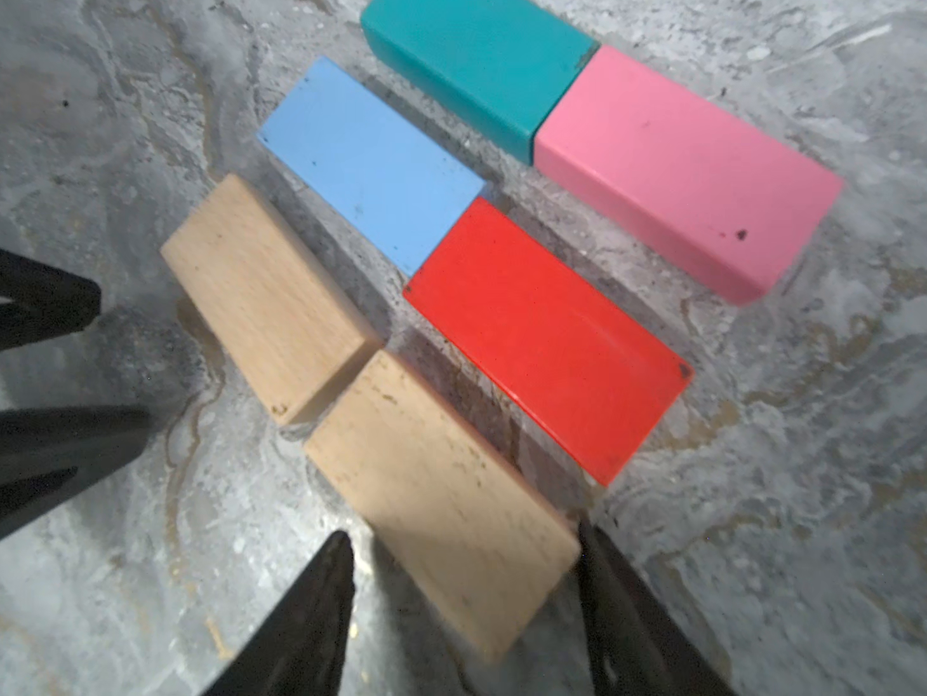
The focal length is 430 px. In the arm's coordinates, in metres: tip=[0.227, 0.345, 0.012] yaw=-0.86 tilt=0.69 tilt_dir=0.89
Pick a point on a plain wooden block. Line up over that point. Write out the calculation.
Plain wooden block: at (298, 338)
Spot straight below the gripper: (471, 555)
Gap right in the picture ≈ -0.040 m
Gap up in the picture ≈ 0.045 m
Picture right, in the arm's axes = (cos(yaw), sin(yaw)) = (cos(-0.86), sin(-0.86)) = (0.652, -0.758)
Picture up, in the arm's axes = (-sin(yaw), cos(yaw)) = (0.758, 0.652)
Move = gap right × picture right + gap up × picture up = -0.040 × (0.652, -0.758) + 0.045 × (0.758, 0.652) = (0.008, 0.060) m
Target = tip + move = (0.227, 0.345) + (0.008, 0.060) = (0.235, 0.405) m
Length of the move = √(0.008² + 0.060²) = 0.061 m
Lined up before moving (within 0.02 m)? 0.061 ≥ 0.02, so no
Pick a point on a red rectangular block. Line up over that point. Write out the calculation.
Red rectangular block: at (582, 367)
Spot straight below the gripper: (471, 555)
Gap right in the picture ≈ 0.025 m
Gap up in the picture ≈ 0.038 m
Picture right, in the arm's axes = (cos(yaw), sin(yaw)) = (cos(-0.86), sin(-0.86)) = (0.652, -0.758)
Picture up, in the arm's axes = (-sin(yaw), cos(yaw)) = (0.758, 0.652)
Move = gap right × picture right + gap up × picture up = 0.025 × (0.652, -0.758) + 0.038 × (0.758, 0.652) = (0.045, 0.006) m
Target = tip + move = (0.227, 0.345) + (0.045, 0.006) = (0.272, 0.351) m
Length of the move = √(0.045² + 0.006²) = 0.045 m
Lined up before moving (within 0.02 m)? 0.045 ≥ 0.02, so no
